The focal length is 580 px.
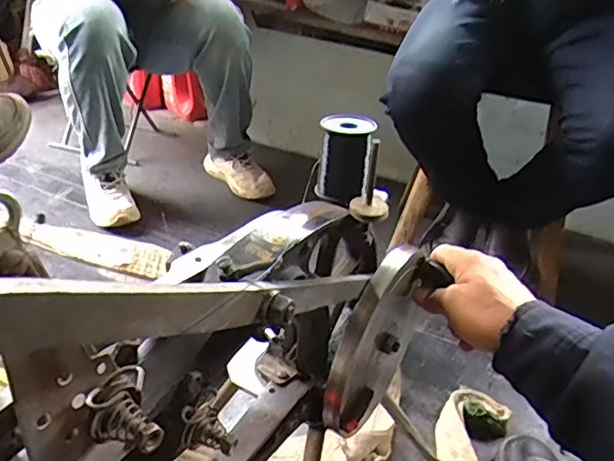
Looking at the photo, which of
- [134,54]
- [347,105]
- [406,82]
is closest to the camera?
[406,82]

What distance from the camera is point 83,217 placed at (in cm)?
130.7

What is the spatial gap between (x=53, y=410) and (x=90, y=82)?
103.7 centimetres

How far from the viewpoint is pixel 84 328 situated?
189 mm

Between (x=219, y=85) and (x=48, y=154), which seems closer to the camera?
(x=219, y=85)

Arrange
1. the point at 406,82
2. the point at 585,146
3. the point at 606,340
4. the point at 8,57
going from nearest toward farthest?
the point at 606,340 → the point at 585,146 → the point at 406,82 → the point at 8,57

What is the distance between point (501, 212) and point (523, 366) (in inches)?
26.78

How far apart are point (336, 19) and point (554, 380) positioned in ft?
3.648

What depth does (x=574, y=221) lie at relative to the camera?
46.94 inches

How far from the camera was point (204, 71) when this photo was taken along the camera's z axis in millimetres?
1259

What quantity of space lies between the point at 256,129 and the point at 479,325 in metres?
1.324

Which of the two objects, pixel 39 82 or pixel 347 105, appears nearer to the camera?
pixel 347 105

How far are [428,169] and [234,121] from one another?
506 millimetres

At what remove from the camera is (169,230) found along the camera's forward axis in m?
1.382

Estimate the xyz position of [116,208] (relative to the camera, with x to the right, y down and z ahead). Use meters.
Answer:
(-0.416, -0.048, 1.264)

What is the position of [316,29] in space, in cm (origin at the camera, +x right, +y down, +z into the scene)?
(2.4, -48.8, 140.6)

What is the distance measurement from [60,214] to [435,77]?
90.9 centimetres

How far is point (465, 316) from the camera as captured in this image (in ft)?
1.469

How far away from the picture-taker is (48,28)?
1193 mm

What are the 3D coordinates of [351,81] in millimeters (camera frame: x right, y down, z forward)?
(105, -350, 1361)

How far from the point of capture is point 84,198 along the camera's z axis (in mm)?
1329

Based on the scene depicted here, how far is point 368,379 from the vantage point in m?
0.501

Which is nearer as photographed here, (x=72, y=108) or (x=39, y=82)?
(x=72, y=108)
